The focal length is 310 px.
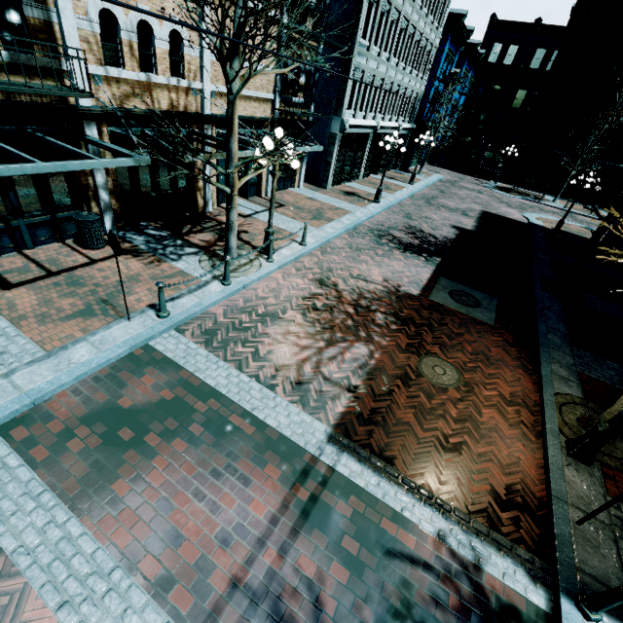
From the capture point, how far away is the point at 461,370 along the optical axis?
7.54m

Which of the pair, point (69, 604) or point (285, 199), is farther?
point (285, 199)

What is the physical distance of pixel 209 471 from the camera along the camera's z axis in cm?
464

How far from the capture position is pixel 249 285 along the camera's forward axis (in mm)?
8914

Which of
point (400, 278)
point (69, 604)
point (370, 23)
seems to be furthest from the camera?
point (370, 23)

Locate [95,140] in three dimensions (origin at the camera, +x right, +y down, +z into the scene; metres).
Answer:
(-4.97, -3.94, 7.18)

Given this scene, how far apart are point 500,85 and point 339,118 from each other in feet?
119

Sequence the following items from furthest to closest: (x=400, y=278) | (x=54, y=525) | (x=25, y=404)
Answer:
(x=400, y=278) > (x=25, y=404) > (x=54, y=525)

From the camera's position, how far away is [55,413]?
4949 millimetres

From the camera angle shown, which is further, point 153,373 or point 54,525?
point 153,373

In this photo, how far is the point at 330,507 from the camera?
14.8ft

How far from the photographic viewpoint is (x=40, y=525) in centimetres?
379

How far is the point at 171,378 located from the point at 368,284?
662 centimetres

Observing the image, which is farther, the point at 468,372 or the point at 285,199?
the point at 285,199

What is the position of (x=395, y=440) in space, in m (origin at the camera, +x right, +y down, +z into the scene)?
(1.52, 2.33, 5.63)

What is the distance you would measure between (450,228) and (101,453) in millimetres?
17788

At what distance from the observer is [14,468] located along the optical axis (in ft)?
13.9

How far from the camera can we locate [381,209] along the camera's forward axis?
17.2m

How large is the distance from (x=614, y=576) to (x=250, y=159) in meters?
9.59

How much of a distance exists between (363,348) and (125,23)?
33.1 ft

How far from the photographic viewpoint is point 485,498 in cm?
504

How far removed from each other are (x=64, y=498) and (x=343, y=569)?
3.71 m

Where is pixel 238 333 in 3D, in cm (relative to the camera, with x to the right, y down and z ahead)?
(-170, 51, 722)
